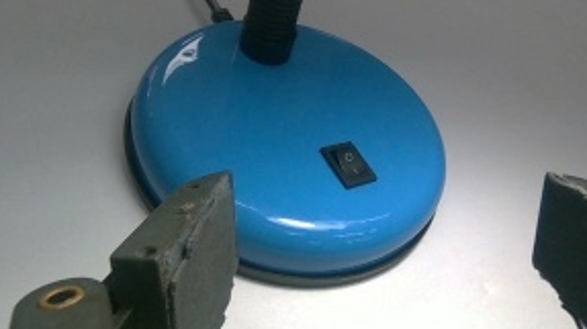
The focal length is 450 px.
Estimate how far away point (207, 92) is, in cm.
17.8
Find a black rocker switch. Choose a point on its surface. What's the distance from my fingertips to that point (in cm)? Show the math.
Where the fingertips would meet: pixel (381, 202), depth ≈ 11.2 cm
Black rocker switch: pixel (346, 160), depth ≈ 17.5 cm
Forward = object depth - fingertip depth = 17.5 - 11.2 = 6.3 cm
Right of the fingertips ≈ -0.8 cm
Down from the fingertips ≈ -1.5 cm
Straight-line distance = √(forward² + right² + down²) = √(6.3² + (-0.8)² + (-1.5)²) = 6.5 cm
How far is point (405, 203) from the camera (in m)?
0.17
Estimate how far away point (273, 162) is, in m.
0.17
